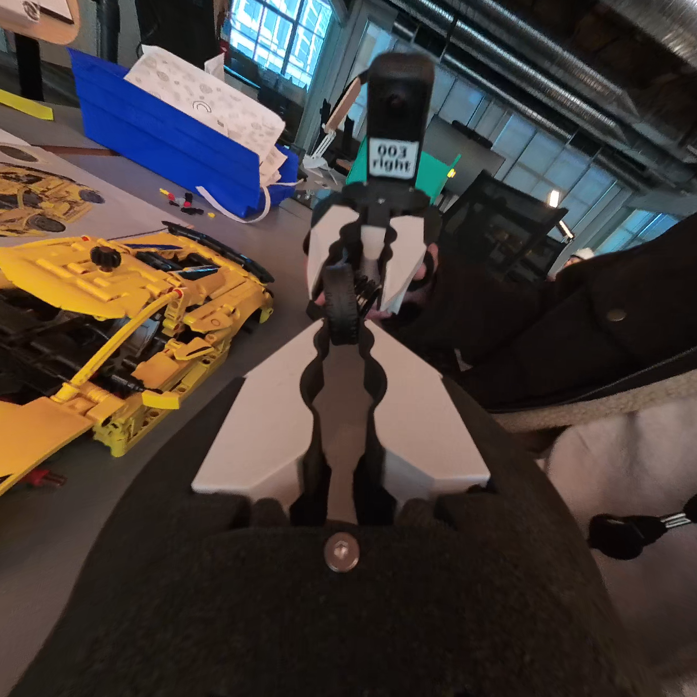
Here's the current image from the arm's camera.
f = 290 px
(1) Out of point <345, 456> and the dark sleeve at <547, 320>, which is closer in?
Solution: point <345, 456>
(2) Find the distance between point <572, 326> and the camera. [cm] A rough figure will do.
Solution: 32 centimeters
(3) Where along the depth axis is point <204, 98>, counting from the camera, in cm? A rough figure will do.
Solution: 51 centimeters
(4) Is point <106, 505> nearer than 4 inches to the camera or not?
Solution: nope
